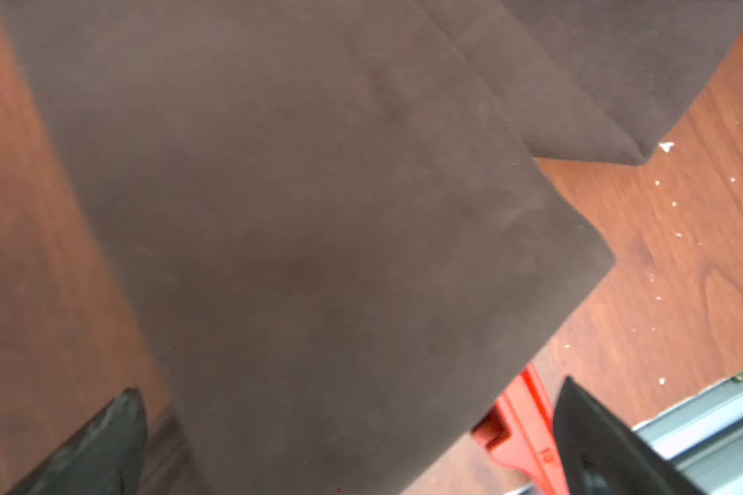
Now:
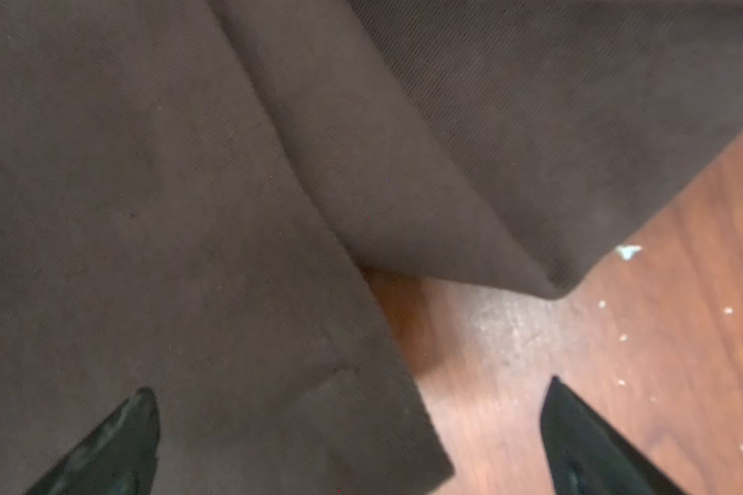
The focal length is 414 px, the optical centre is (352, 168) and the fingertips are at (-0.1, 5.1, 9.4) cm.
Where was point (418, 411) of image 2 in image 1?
[588, 226]
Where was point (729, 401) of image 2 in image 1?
out of view
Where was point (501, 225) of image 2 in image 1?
[607, 116]
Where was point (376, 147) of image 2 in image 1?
[523, 70]
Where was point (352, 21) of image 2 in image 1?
out of view
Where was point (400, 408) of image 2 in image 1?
[574, 226]
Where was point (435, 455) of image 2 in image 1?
[604, 250]
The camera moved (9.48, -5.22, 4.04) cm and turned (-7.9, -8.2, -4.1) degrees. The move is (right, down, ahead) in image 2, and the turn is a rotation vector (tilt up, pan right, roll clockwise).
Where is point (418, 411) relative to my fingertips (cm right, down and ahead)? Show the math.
In image 1: (588, 226)
Lens distortion: small
Without the rotation = (588, 226) rotated by (7.9, 8.2, 4.1) degrees = (667, 192)
Shift in x = 667 − 418 = 249 px
Pixels from centre = 667 − 352 = 315 px
Depth = (focal length × move right − pixels from centre × move ahead) ÷ shift = (414 × 9.48 − 315 × 4.04) ÷ 249 = (3924.72 − 1272.6) ÷ 249 = 2652.12 ÷ 249 = 10.7 cm
Right of the camera ≈ 1.7 cm
Down from the camera ≈ 5.9 cm
Offset = (right, down, depth) − fingertips = (1.7, 5.9, 10.7) − (-0.1, 5.1, 9.4) = (1.8, 0.8, 1.3) cm
Would the fingertips close on that exact spot? maybe
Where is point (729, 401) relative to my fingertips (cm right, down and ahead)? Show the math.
In image 1: out of view, so can't triangulate
Depth by eye ≈ 14.0 cm
Right of the camera ≈ 12.8 cm
Down from the camera ≈ 7.3 cm
Offset = (right, down, depth) − fingertips = (12.8, 7.3, 14.0) − (-0.1, 5.1, 9.4) = (12.9, 2.2, 4.6) cm
Would the fingertips close on that exact spot? no
